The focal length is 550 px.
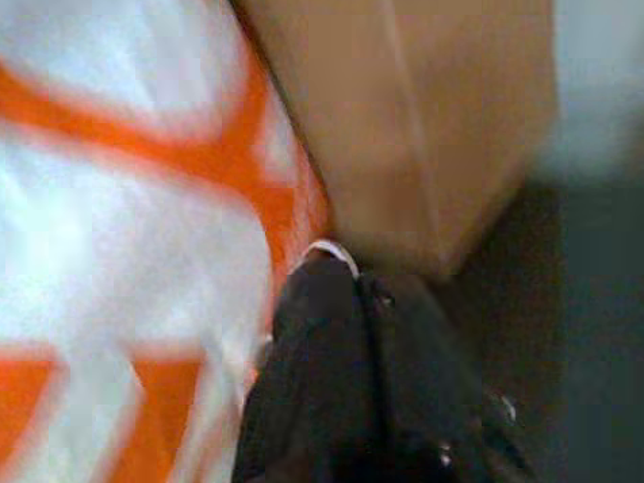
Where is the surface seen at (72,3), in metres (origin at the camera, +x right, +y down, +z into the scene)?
(-0.080, -0.076, 0.174)

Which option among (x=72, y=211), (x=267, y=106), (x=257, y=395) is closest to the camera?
(x=257, y=395)

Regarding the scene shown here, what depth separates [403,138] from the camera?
0.292 meters

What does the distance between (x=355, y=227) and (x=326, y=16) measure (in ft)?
0.506

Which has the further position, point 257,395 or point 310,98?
point 310,98

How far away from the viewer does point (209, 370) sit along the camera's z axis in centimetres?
22.7

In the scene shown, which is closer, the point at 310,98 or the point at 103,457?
the point at 103,457

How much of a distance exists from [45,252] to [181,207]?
58mm

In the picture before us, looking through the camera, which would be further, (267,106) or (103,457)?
(267,106)

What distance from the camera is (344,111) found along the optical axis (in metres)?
0.302

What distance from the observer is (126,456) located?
195 mm

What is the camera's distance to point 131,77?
0.635 feet

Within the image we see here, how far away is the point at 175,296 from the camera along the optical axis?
0.213 meters

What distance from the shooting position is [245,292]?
24.9 centimetres

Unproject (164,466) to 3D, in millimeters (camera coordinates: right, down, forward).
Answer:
(-62, 88, 210)

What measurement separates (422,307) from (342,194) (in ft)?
0.944

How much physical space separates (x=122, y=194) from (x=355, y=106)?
0.481 ft

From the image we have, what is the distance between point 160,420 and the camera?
0.678 feet

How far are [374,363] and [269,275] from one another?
201mm

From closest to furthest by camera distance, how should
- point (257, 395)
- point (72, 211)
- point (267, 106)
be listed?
1. point (257, 395)
2. point (72, 211)
3. point (267, 106)

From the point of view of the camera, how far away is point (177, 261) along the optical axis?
0.213 m

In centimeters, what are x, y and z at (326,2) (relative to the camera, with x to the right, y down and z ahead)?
(0.2, -11.1, 25.6)

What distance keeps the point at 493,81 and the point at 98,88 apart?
0.220 meters
